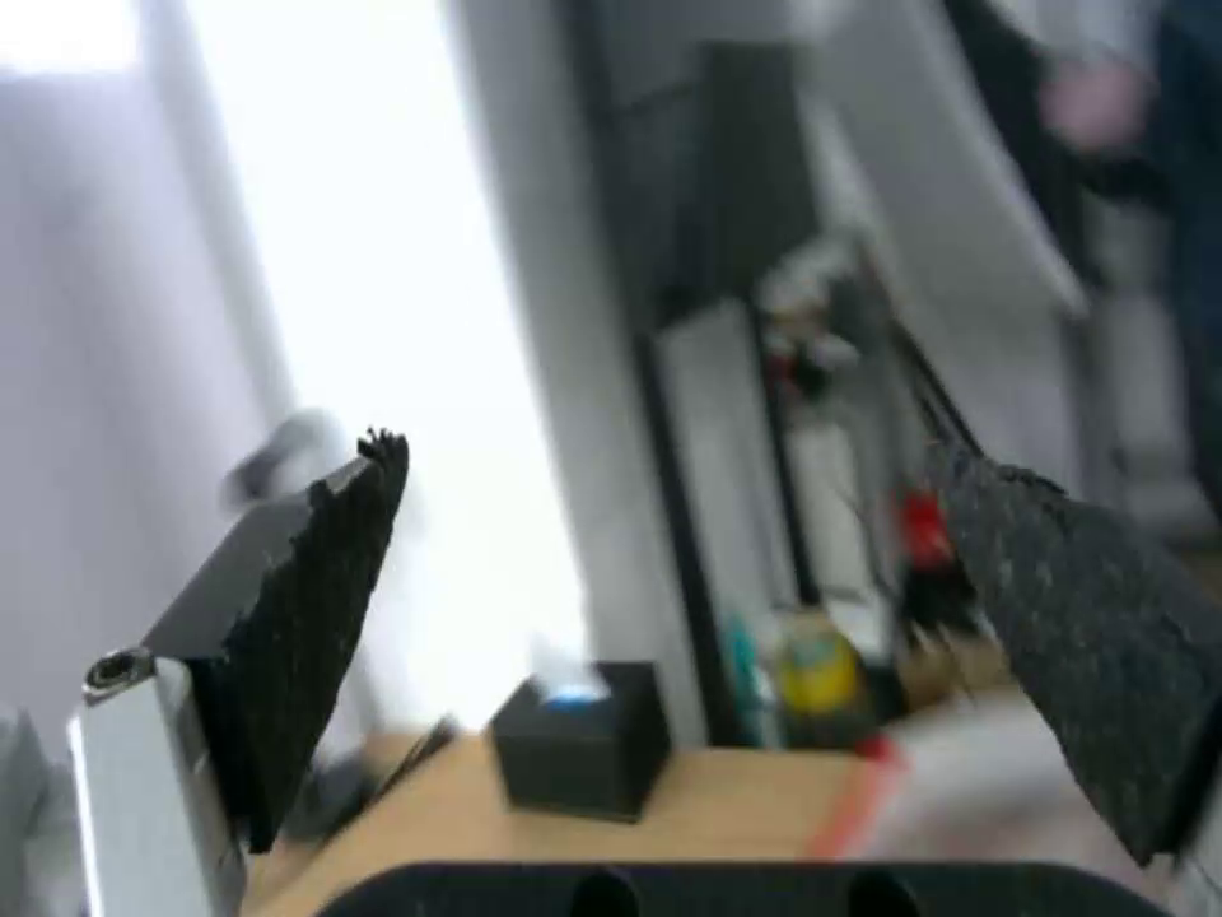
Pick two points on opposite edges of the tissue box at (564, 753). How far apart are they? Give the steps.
Actual size ≈ 22.6 cm
Opposite edges: (500, 768), (667, 731)
Apparent size = √((667 − 500)² + (768 − 731)²) = 171 px
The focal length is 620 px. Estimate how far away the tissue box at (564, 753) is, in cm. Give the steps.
Depth = focal length × actual size ÷ apparent size = 620 × 22.6 ÷ 171 = 81.9 cm
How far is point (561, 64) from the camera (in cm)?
85.5
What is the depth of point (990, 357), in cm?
250.0
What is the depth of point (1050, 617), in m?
0.091
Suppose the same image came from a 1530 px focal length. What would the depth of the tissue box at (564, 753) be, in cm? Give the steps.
Depth = focal length × actual size ÷ apparent size = 1530 × 22.6 ÷ 171 = 202.2 cm
